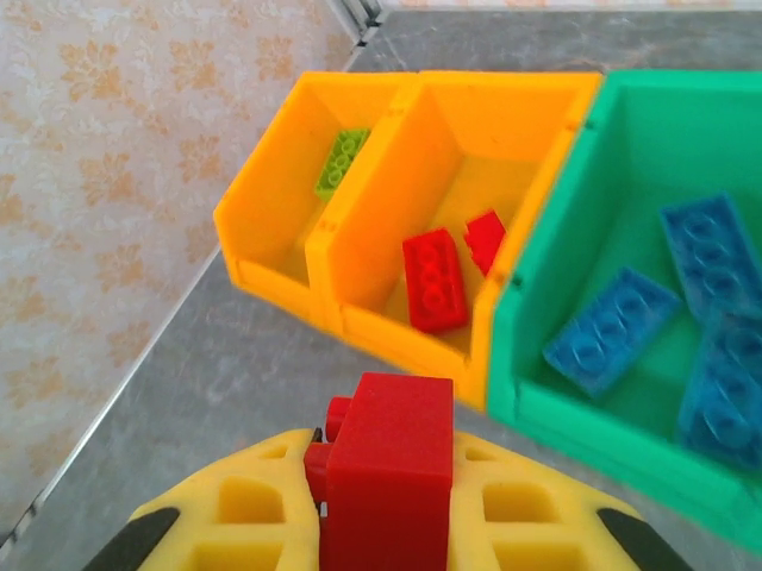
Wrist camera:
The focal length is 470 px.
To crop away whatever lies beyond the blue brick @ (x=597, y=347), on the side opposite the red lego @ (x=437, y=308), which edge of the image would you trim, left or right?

right

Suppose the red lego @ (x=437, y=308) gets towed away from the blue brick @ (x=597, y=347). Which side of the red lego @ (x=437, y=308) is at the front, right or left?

left

